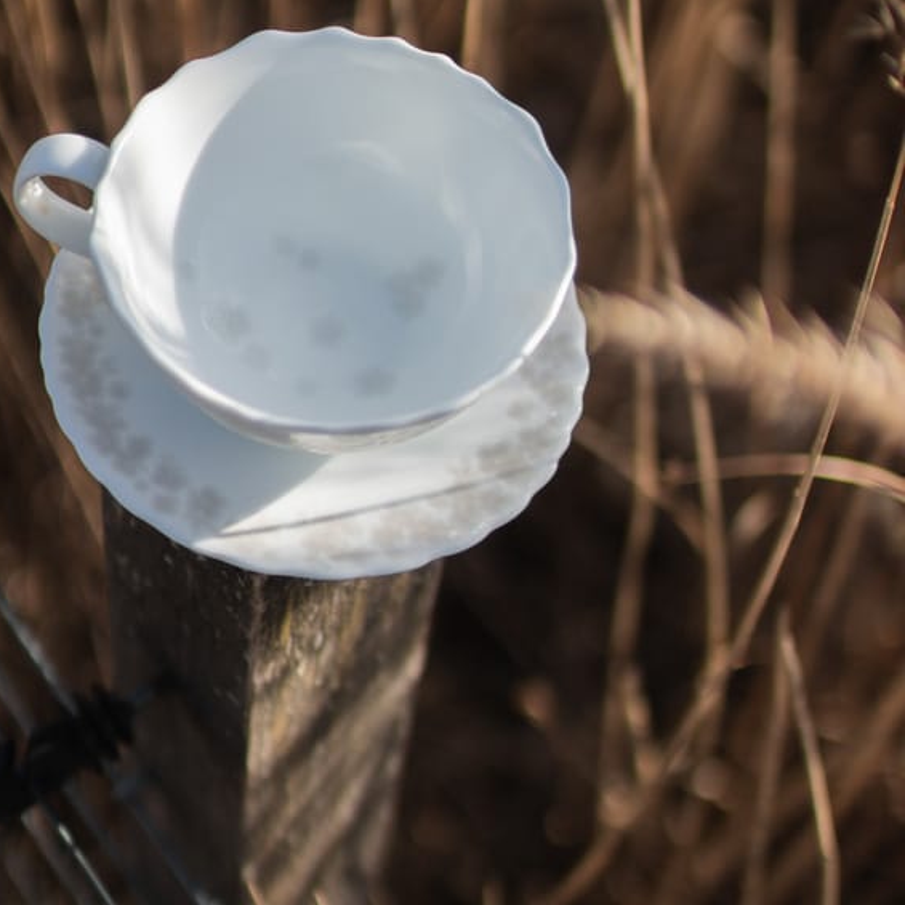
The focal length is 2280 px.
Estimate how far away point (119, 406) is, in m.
0.512
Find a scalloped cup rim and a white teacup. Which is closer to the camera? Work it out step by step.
Scalloped cup rim: at (287, 418), depth ≈ 47.5 cm
White teacup: at (321, 231), depth ≈ 54.3 cm
Comparison: 47.5 < 54.3
Answer: scalloped cup rim
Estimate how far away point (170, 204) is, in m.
0.532
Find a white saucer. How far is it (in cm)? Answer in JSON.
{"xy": [292, 482], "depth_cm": 50.5}
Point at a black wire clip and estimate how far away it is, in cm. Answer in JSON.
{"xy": [52, 756], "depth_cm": 60.5}
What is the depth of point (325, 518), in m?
0.502
